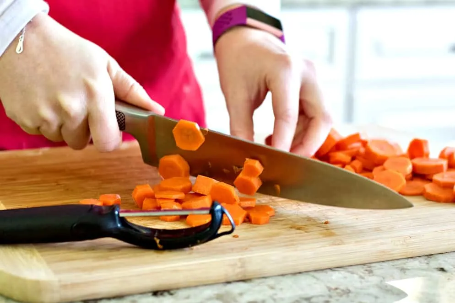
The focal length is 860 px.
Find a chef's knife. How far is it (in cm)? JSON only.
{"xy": [273, 162], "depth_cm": 62.5}
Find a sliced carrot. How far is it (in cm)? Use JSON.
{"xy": [429, 165], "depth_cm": 68.2}
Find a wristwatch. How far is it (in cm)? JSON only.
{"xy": [246, 20], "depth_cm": 72.7}
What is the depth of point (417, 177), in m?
0.696
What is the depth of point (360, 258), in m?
0.559
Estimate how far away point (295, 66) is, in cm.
68.7
